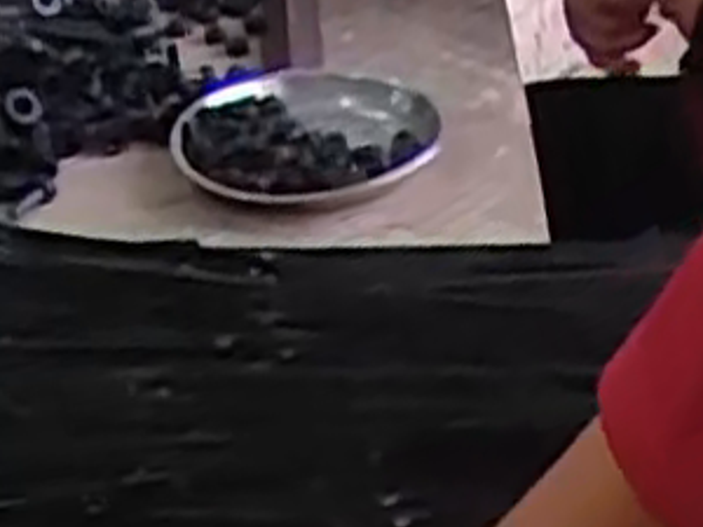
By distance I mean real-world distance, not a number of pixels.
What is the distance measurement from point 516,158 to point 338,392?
1.370 ft

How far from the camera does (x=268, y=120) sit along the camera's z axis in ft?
3.69

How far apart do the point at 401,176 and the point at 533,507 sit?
0.68m

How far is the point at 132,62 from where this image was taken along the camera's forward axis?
1.29 metres

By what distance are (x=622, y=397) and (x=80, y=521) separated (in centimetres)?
38.9

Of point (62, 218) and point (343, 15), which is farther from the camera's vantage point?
point (343, 15)

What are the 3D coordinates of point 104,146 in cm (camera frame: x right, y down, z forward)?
(-18.7, -8.8, 114.6)

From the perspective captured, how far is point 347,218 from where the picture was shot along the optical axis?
1.04m

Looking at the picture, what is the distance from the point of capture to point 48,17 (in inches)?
51.57

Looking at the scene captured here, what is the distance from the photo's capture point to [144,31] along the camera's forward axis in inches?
54.20

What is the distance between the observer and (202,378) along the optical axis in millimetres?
761

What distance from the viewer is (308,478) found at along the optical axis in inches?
28.75

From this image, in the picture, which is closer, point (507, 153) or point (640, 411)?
point (640, 411)

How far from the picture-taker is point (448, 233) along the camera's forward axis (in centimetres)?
102.3

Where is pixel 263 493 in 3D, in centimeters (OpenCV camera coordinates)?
(-4.3, 11.1, 72.6)

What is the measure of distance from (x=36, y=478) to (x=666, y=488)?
1.370 ft

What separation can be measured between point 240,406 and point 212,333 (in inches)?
2.36

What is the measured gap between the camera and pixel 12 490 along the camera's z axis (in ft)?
2.34

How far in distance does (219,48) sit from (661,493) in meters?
1.02

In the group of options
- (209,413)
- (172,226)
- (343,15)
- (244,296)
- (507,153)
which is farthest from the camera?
(343,15)

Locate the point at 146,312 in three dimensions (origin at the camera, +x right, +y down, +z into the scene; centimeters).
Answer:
(-10.8, 2.6, 79.7)

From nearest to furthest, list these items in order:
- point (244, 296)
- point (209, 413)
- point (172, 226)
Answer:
point (209, 413) < point (244, 296) < point (172, 226)

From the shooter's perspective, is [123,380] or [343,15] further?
[343,15]
